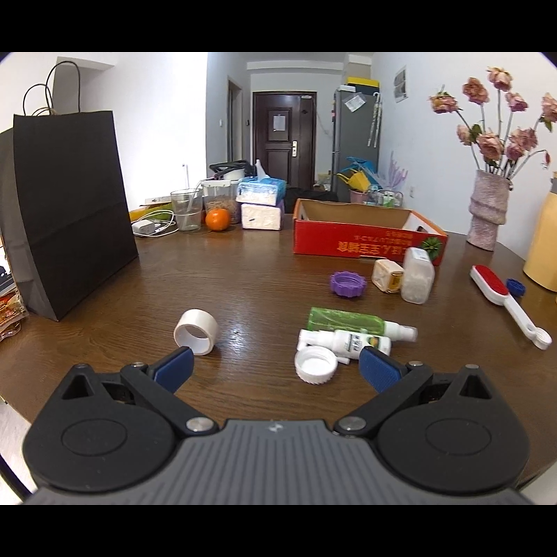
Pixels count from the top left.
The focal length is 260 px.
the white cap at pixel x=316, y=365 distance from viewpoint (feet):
0.8
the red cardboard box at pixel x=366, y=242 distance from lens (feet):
1.6
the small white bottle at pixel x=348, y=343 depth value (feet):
0.8
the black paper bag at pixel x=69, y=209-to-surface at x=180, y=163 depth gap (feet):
7.6
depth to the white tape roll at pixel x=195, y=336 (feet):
0.9
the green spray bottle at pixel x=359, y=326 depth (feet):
0.9
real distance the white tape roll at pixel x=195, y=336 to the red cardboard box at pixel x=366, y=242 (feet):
1.2
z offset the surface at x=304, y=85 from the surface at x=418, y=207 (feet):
6.6
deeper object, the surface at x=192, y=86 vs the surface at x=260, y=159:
surface at x=260, y=159
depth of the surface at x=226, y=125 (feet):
10.2
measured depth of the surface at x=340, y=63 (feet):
10.6
